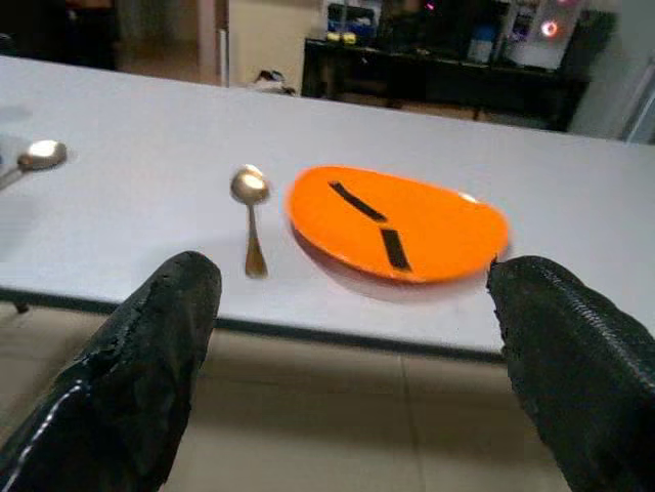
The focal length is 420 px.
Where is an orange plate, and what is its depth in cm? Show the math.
Pixel: (394, 224)
Edges: (284, 204), (503, 252)
Size in pixels = √((503 - 284)² + (252 - 204)²) = 224 px
Physical size ≈ 20.6 cm
Distance from the camera = focal length · physical size / size in pixels = 420 · 20.6 / 224 = 38.6 cm
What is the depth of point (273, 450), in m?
0.872
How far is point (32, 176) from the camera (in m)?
0.419
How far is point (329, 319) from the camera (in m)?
0.288
